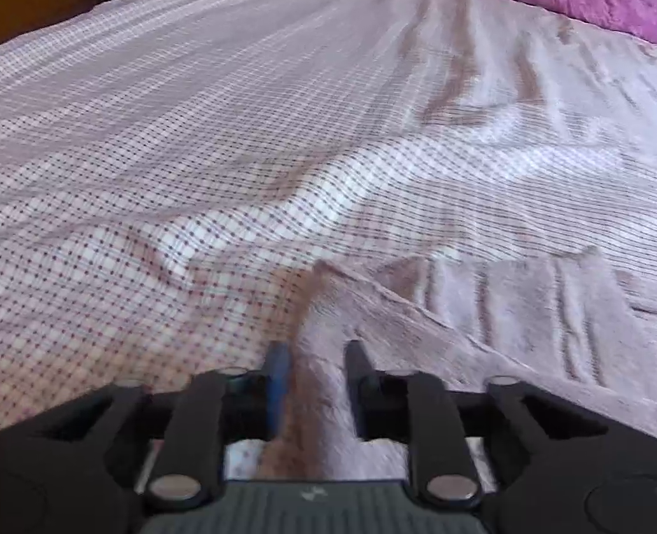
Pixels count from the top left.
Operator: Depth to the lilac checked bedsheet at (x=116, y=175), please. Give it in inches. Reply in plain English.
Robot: The depth is 11.4 inches.
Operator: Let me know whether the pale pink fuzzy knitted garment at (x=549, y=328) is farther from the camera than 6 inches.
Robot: Yes.
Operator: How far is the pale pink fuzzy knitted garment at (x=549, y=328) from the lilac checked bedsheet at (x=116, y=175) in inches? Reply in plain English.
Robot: Just about 11.1 inches.
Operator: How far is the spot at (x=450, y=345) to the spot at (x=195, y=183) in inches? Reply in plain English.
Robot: Looks like 7.3 inches.
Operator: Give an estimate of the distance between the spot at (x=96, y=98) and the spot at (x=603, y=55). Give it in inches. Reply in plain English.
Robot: They're about 38.3 inches apart.
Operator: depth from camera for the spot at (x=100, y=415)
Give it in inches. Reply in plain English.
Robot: 3.3 inches from the camera.
